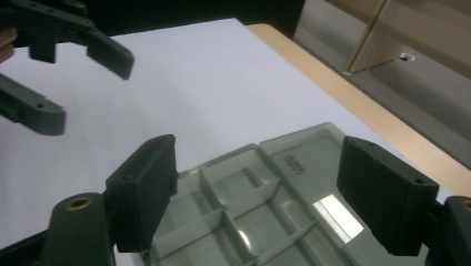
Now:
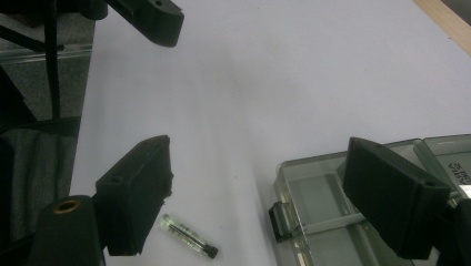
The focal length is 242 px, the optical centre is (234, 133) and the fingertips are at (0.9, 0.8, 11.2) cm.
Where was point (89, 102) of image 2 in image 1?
out of view
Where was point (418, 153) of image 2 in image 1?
[259, 155]
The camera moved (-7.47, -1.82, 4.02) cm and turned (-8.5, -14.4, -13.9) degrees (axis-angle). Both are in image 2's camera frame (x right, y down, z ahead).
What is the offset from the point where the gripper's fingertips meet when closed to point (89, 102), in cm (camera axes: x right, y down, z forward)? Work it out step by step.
Match in image 1: out of view, so can't triangulate
Depth ≈ 25.5 cm
Right of the camera = (x − centre x) × depth ÷ focal length = (89 − 234) × 25.5 ÷ 242 = -15.3 cm
Down from the camera = (y − centre y) × depth ÷ focal length = (102 − 133) × 25.5 ÷ 242 = -3.3 cm
From the fingertips = (right, down, depth) − fingertips = (-15.3, -3.3, 25.5) − (0.9, 0.8, 11.2) = (-16.2, -4.1, 14.3) cm
Between the fingers? no
